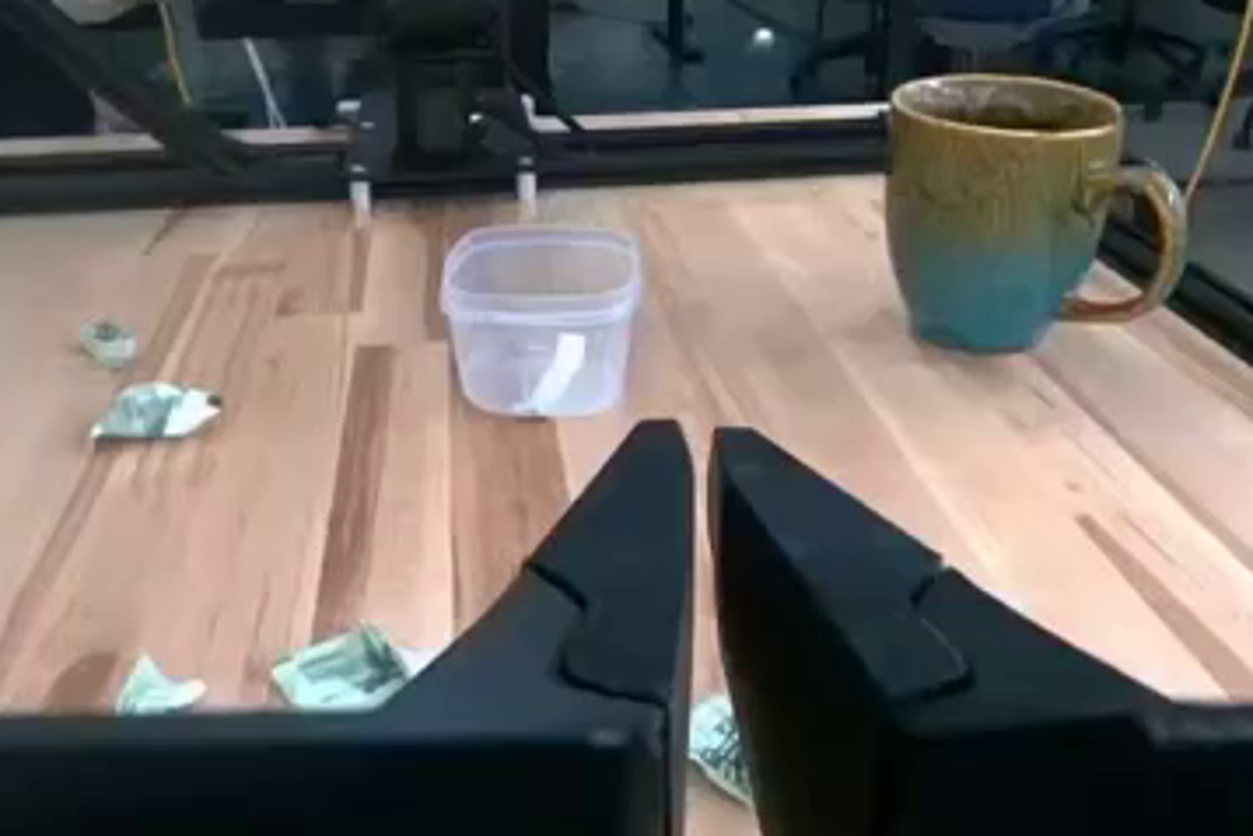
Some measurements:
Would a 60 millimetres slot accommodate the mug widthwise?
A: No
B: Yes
A: No

